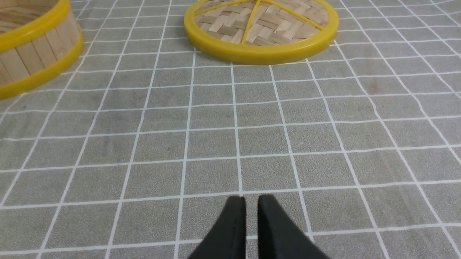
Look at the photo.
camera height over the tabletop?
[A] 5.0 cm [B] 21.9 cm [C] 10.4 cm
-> [B]
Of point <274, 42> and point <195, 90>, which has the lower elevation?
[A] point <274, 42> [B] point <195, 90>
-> [B]
